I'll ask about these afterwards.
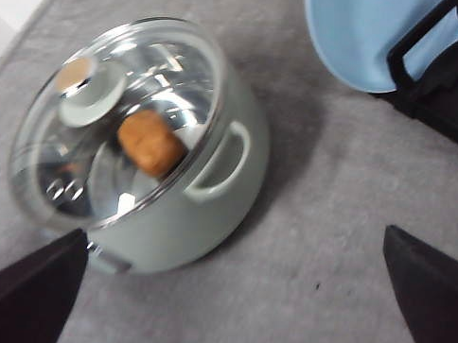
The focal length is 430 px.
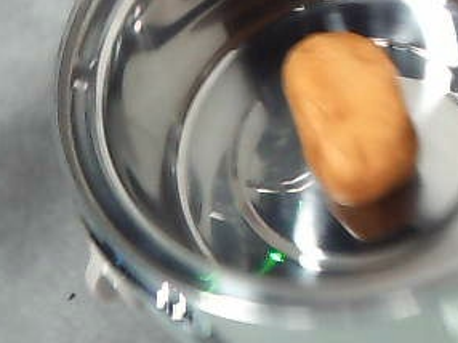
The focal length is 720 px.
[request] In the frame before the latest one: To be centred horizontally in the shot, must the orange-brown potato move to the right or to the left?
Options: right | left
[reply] right
